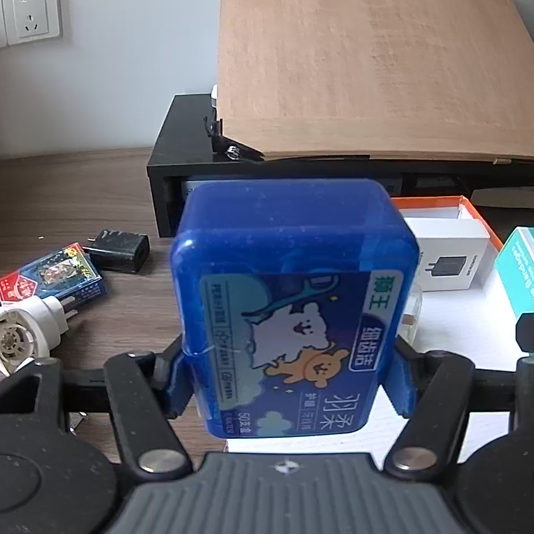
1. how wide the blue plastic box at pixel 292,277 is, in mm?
54mm.
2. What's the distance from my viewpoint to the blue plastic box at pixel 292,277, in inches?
4in.
